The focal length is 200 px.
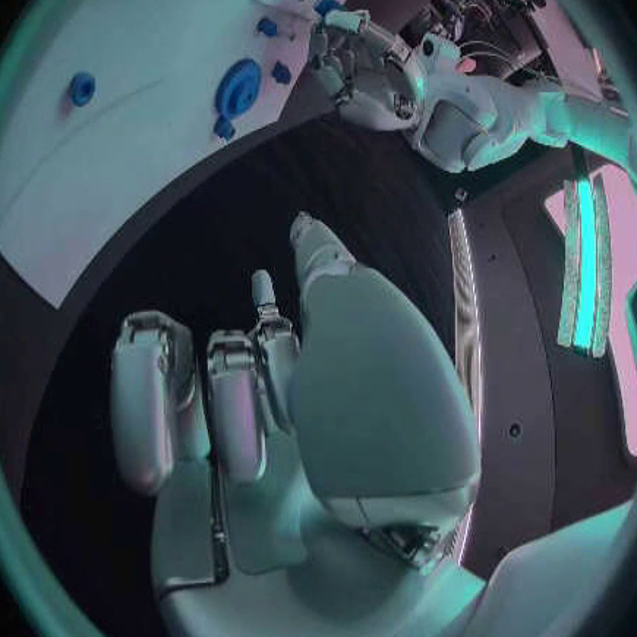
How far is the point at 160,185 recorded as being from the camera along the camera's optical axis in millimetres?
160

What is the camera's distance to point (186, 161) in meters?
0.176

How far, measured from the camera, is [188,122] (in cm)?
13.3

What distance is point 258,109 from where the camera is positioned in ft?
0.728

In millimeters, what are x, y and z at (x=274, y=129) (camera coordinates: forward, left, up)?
(344, 95, 325)

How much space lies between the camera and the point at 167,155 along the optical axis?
0.463ft

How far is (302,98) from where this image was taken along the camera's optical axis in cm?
31.9

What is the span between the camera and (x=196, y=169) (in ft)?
0.735

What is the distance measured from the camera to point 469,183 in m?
1.760

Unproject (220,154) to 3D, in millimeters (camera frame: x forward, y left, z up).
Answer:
(253, 159, 211)

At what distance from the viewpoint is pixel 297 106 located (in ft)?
1.095

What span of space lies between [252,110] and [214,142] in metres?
0.071

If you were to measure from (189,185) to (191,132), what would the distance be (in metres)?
0.099

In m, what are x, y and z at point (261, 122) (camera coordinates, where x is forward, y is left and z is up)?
(0.259, 0.096, 0.262)
